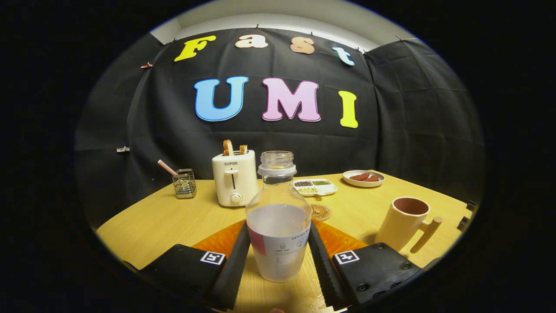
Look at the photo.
Of the spot at pixel [347, 74] and the spot at pixel [374, 213], the more remote from the camera is the spot at pixel [347, 74].
From where the picture was taken, the striped stick at [167, 168] is about 346 millimeters away.
For the spot at pixel [162, 155] versus the spot at pixel [351, 106], the deeper object is the spot at pixel [351, 106].
Of the pair the spot at pixel [277, 78] and the spot at pixel [277, 241], the one farther out is the spot at pixel [277, 78].
From the lens, the spot at pixel [247, 93] is about 658 millimeters away.
